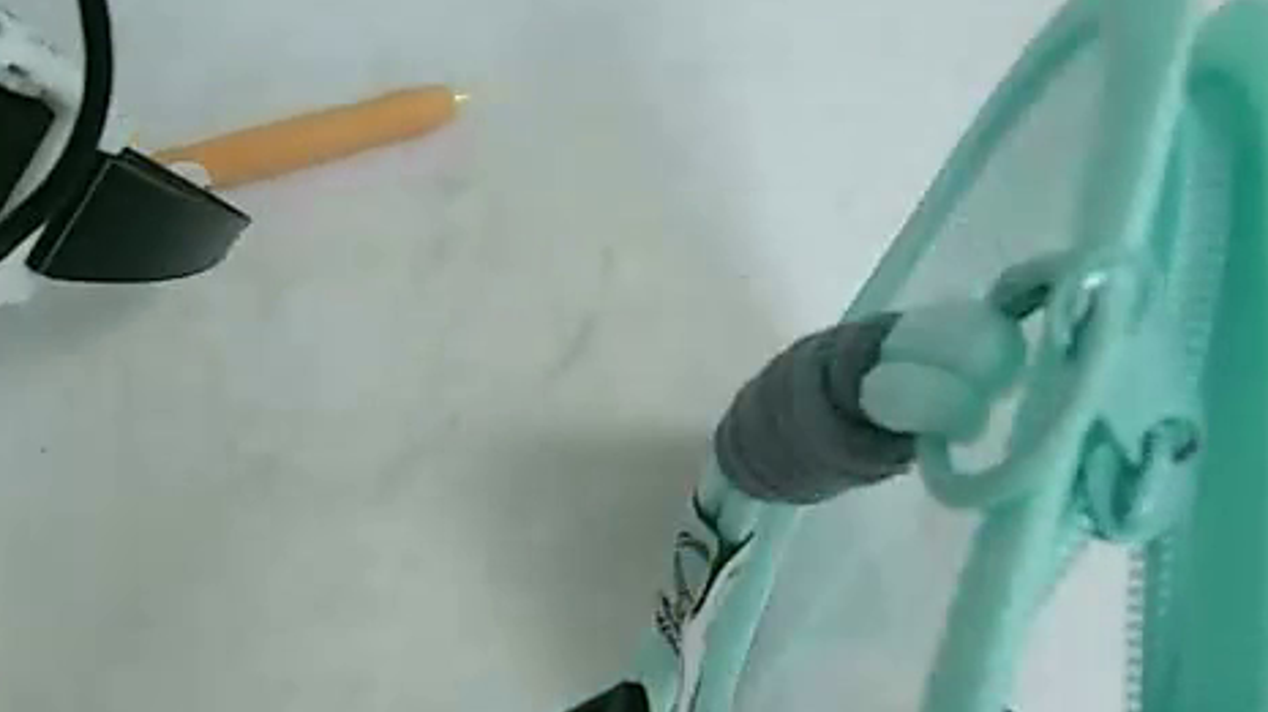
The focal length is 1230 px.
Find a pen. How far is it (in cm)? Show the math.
Position in the image: (325, 129)
Edges: (200, 168), (464, 101)
Size in the image = sqrt((464 - 200)**2 + (168 - 101)**2) = 272 px
Real size ~ 6.8 cm
Distance from the camera = focal length * real size / size in the image = 1230 * 6.8 / 272 = 30.8 cm
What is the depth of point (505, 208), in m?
0.325
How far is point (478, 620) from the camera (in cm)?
30.7
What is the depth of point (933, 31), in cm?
34.5
